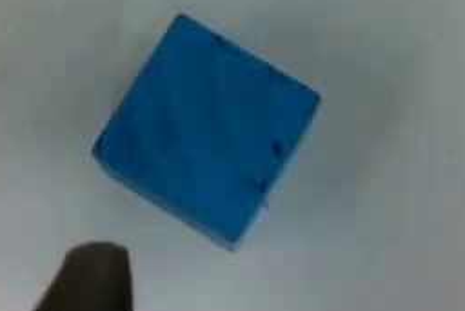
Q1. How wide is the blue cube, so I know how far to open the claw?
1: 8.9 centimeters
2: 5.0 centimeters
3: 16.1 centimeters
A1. 2

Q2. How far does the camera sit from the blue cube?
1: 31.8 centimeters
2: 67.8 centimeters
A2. 1

